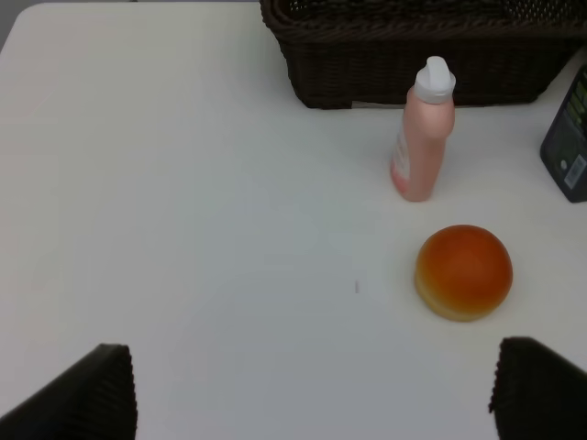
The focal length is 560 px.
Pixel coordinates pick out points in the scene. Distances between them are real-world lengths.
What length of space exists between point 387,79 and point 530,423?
0.432 m

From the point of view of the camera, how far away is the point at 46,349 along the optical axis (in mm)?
400

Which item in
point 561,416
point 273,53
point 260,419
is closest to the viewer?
point 561,416

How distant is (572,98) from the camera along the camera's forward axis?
1.448 ft

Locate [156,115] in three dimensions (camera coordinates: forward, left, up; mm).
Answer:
(535, 130, 98)

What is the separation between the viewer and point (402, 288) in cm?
43.2

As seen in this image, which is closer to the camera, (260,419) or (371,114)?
(260,419)

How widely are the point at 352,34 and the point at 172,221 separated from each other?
20.8 cm

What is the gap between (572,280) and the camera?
437 mm

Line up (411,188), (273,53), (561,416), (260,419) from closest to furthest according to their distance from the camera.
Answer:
(561,416) → (260,419) → (411,188) → (273,53)

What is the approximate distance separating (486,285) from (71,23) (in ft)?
1.668

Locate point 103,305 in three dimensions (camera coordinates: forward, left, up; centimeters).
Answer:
(42.1, 14.2, -6.6)

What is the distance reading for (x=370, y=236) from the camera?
1.506 feet

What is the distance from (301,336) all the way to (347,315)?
3.9cm

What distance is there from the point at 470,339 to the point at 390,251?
0.090 m

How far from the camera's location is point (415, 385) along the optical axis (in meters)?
0.388

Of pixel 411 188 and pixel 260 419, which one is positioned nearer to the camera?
pixel 260 419

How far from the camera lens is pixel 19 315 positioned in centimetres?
41.5

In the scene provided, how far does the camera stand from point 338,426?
371mm

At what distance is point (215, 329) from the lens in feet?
1.346

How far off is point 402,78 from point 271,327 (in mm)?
249

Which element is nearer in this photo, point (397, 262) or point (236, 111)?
point (397, 262)

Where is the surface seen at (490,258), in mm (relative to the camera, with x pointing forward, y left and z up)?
(388, -137, -28)
